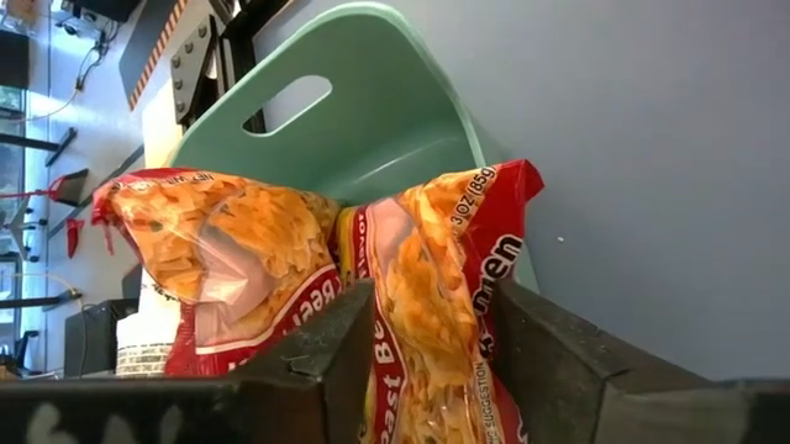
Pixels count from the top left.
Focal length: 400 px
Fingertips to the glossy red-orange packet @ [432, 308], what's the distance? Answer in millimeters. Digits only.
6
